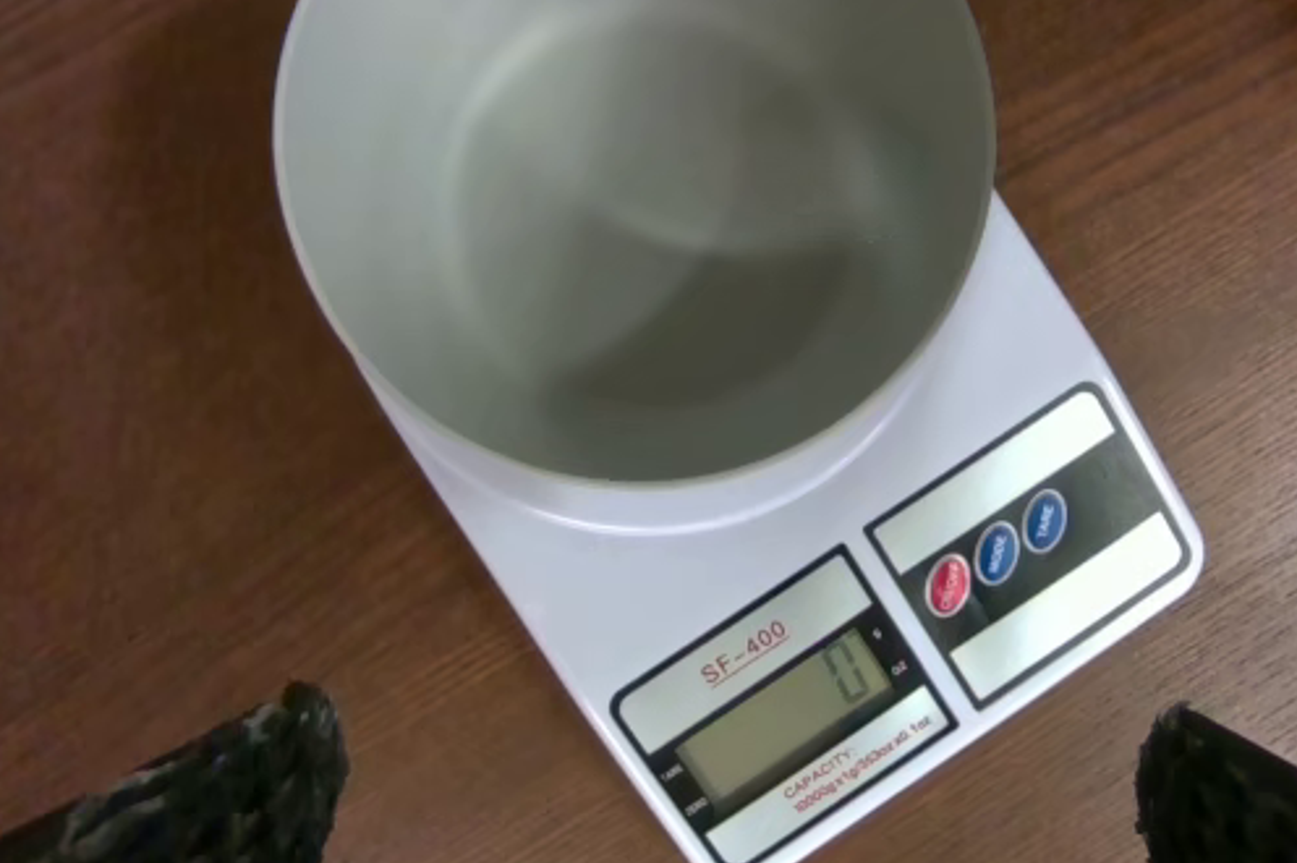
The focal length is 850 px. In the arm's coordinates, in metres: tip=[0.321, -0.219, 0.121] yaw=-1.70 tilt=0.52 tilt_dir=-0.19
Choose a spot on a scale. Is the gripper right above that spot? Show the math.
Scale: at (1044, 370)
Where the gripper would land: (737, 619)
Gap right in the picture: about 0.074 m
Gap up in the picture: about 0.061 m
Picture right, in the arm's axes = (cos(yaw), sin(yaw)) = (cos(-1.70), sin(-1.70)) = (-0.129, -0.992)
Picture up, in the arm's axes = (-sin(yaw), cos(yaw)) = (0.992, -0.129)
Move = gap right * picture right + gap up * picture up = 0.074 * (-0.129, -0.992) + 0.061 * (0.992, -0.129) = (0.051, -0.081) m
Target = tip + move = (0.321, -0.219) + (0.051, -0.081) = (0.372, -0.300) m
Distance to move = sqrt(0.051^2 + (-0.081)^2) = 0.096 m
Lined up (within 0.02 m)? 0.096 >= 0.02, so no
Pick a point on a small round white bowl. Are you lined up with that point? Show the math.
Small round white bowl: at (652, 435)
Where the gripper would land: (737, 619)
Gap right in the picture: about -0.017 m
Gap up in the picture: about 0.040 m
Picture right, in the arm's axes = (cos(yaw), sin(yaw)) = (cos(-1.70), sin(-1.70)) = (-0.129, -0.992)
Picture up, in the arm's axes = (-sin(yaw), cos(yaw)) = (0.992, -0.129)
Move = gap right * picture right + gap up * picture up = -0.017 * (-0.129, -0.992) + 0.040 * (0.992, -0.129) = (0.042, 0.012) m
Target = tip + move = (0.321, -0.219) + (0.042, 0.012) = (0.363, -0.207) m
Distance to move = sqrt(0.042^2 + 0.012^2) = 0.044 m
Lined up (within 0.02 m)? 0.044 >= 0.02, so no
